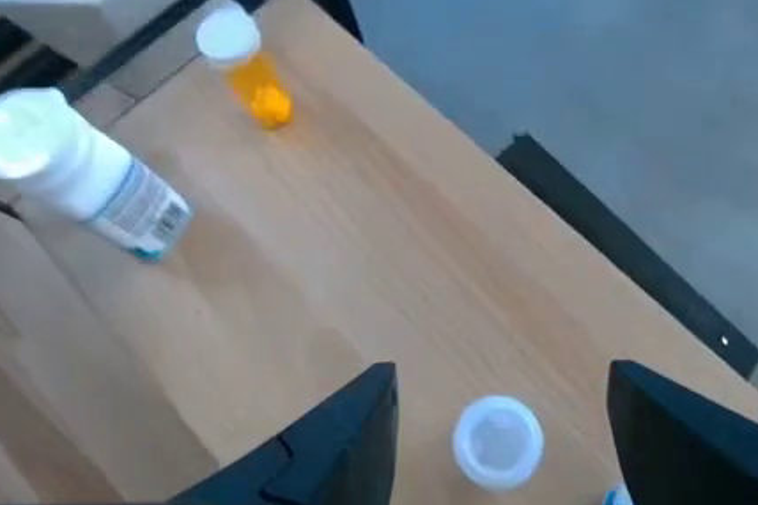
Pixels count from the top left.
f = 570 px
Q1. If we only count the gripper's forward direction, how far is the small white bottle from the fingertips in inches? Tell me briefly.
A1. Something like 2.7 inches.

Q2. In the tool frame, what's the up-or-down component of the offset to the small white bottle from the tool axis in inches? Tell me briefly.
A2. Roughly 2.5 inches down.

